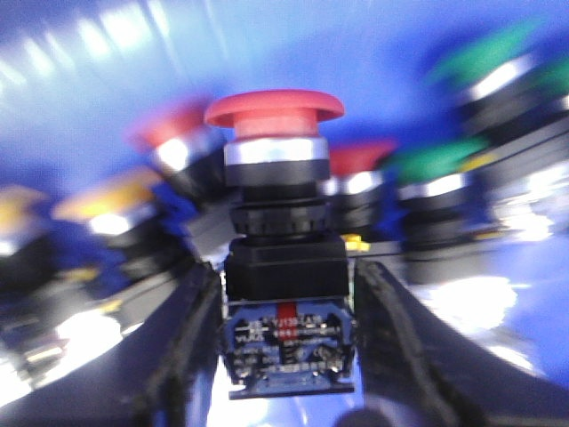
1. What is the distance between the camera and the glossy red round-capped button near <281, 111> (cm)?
Around 11.0 centimeters.
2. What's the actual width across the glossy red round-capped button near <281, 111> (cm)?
It measures about 1.1 centimeters.
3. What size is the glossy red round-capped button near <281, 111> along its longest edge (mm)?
36 millimeters or so.
